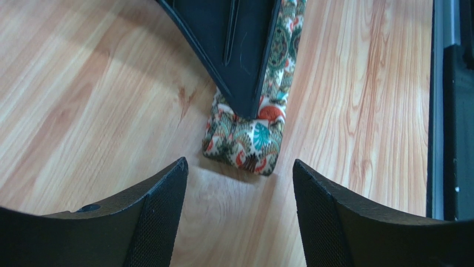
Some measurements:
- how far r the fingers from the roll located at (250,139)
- 1.8 centimeters.
